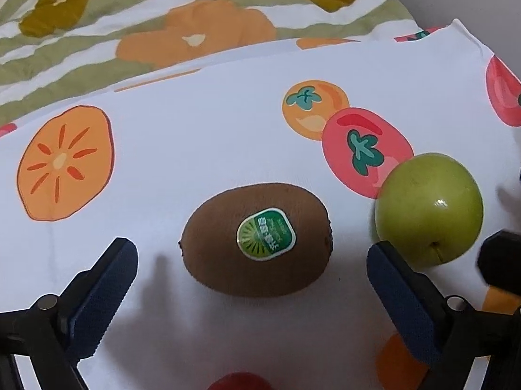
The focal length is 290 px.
(1) In the camera image, the brown kiwi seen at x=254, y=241 is present on which side of the apple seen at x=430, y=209: left or right?
Solution: left
(2) If I put my fingers on the left side of the brown kiwi, from the camera's view, are they between the brown kiwi and the apple?
Solution: no
